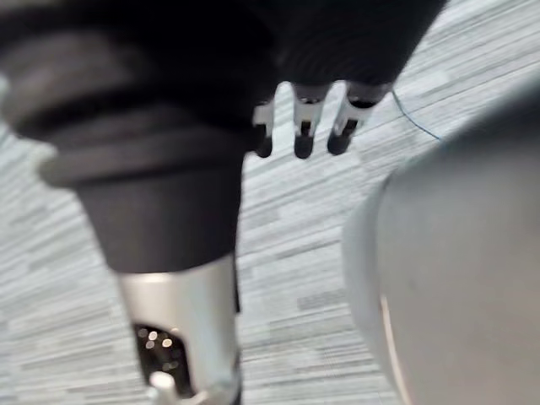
Checking: how far is the spot at pixel [468, 310] from the spot at pixel [299, 298]? Report lengths in centimetres.
56.4 centimeters
How far does the camera sit from the spot at pixel [489, 178]? Report lengths in centimetres.
9.2 centimeters
Is the spot at pixel [137, 215] nearer to the camera than the spot at pixel [48, 323], or the other way round?
the spot at pixel [137, 215]
Is the spot at pixel [299, 298] more in the foreground than the spot at pixel [42, 20]? Yes or no?
no
What's the as-the-crow-flies distance from the spot at pixel [293, 254] to the spot at pixel [137, 215]? Report lengths in centimetres.
63.1 centimeters
Estimate how far from the lens the spot at pixel [293, 254] is. Report lengths in centimetres.
65.7 centimeters
